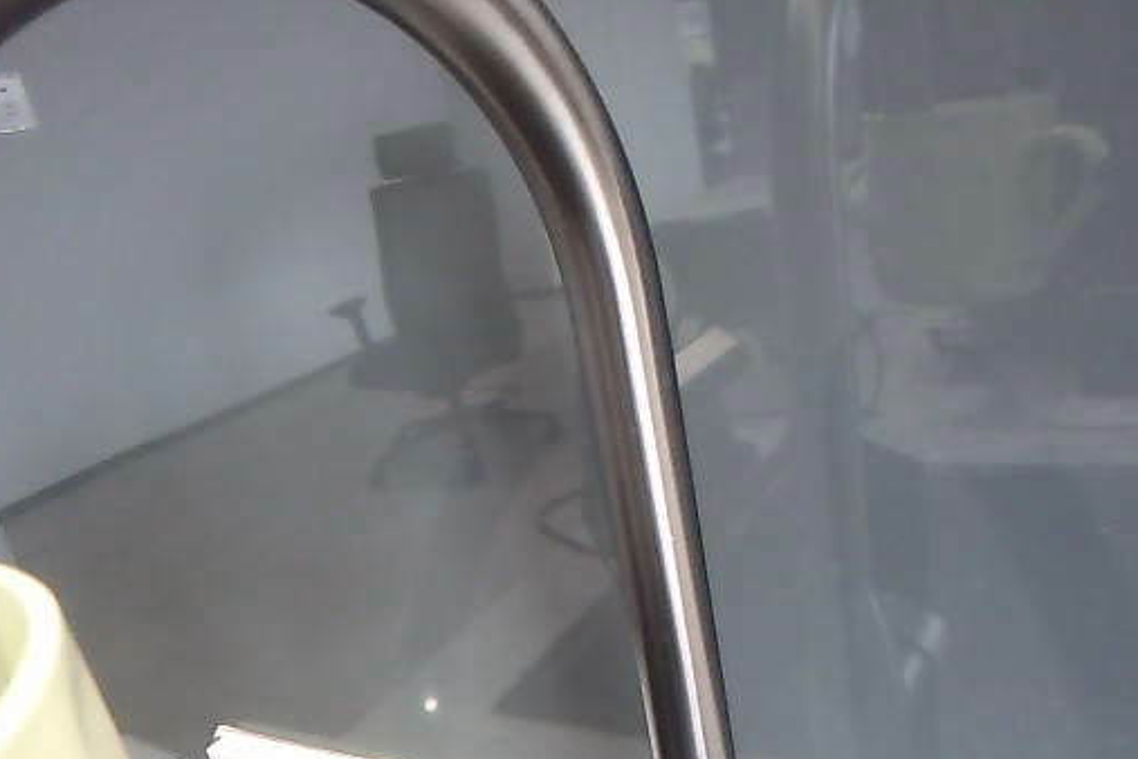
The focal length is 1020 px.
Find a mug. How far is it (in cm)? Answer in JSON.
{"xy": [982, 185], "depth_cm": 26.8}
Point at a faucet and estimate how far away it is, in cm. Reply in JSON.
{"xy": [548, 144], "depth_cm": 22.9}
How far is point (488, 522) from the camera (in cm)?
40.1
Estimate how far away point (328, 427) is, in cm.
42.5
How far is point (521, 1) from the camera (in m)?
0.214
